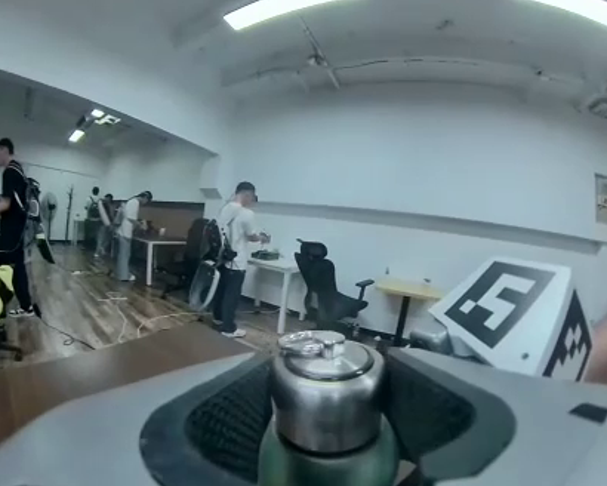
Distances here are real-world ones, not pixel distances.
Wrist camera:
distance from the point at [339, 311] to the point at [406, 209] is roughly one hundred thirty-four centimetres
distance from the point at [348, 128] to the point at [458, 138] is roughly one hundred thirty-four centimetres
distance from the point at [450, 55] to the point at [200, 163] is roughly four hundred eight centimetres
